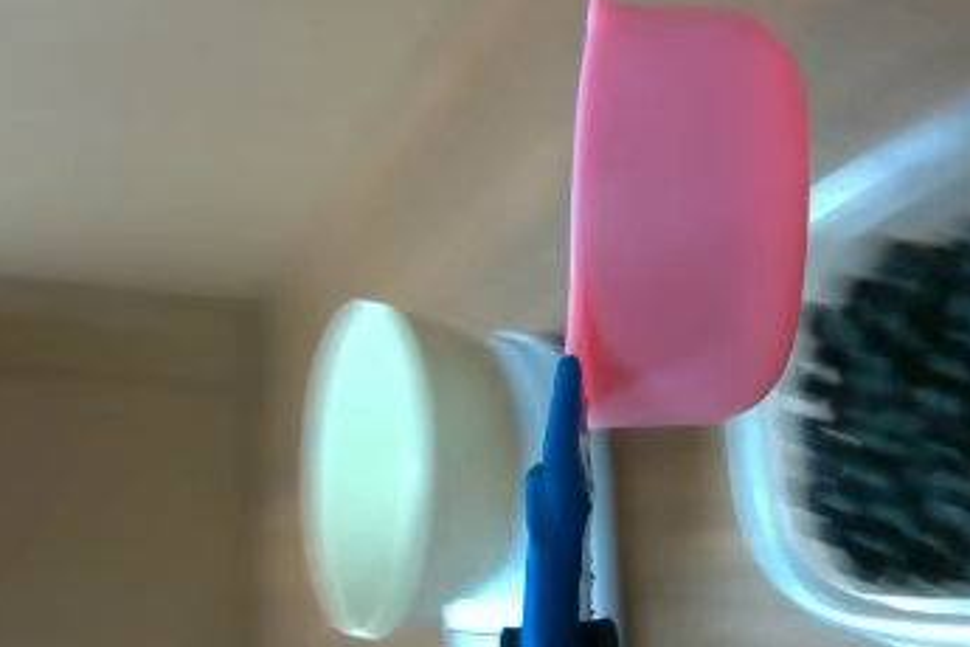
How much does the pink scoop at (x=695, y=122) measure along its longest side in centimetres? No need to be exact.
I make the pink scoop at (x=695, y=122) about 6 cm.

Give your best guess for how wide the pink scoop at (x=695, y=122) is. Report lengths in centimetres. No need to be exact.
Approximately 3 cm.

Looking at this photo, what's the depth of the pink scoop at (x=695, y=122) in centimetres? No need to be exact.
Approximately 13 cm.

